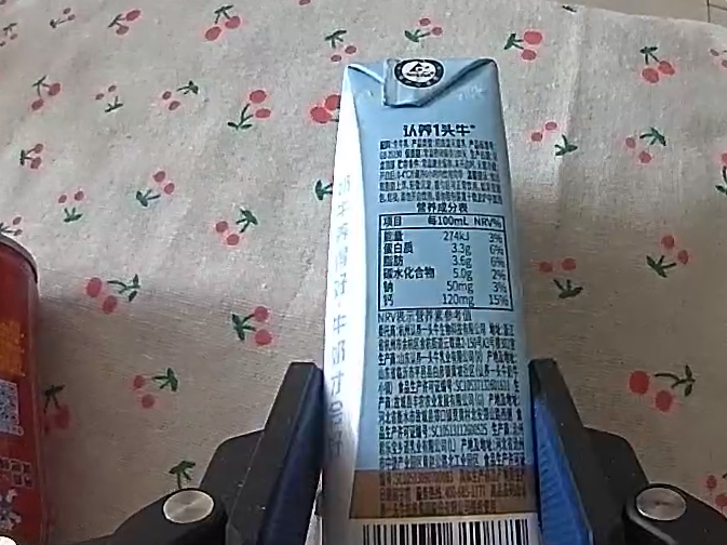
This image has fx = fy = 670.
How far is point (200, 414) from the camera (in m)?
0.162
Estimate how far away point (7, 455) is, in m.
0.129
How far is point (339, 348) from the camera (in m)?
0.110
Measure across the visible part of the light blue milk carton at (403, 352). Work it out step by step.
Actual span ≈ 3.4 cm
Edge pixels: (325, 357), (525, 346)
Span in the image = √((525 - 325)² + (357 - 346)²) = 200 px
